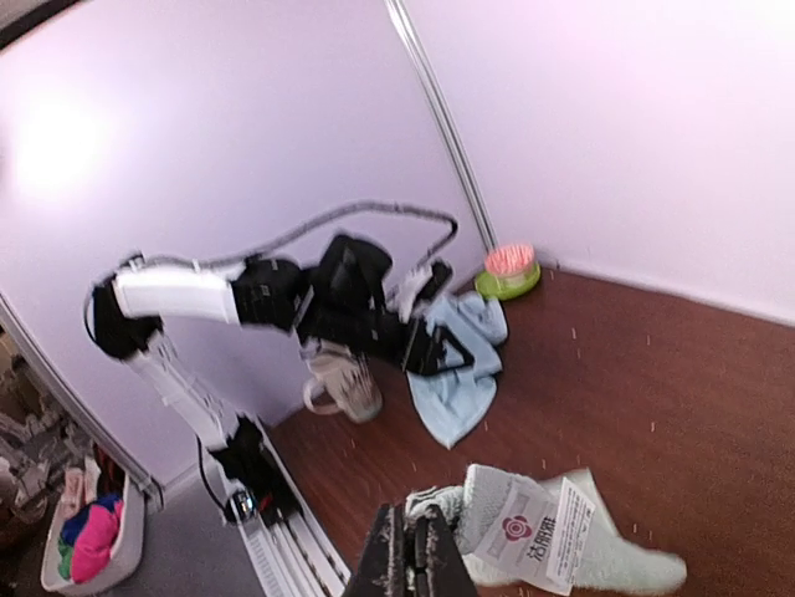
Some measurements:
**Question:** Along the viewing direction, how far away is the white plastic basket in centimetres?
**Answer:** 55.0

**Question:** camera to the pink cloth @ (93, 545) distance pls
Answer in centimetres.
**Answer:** 49.2

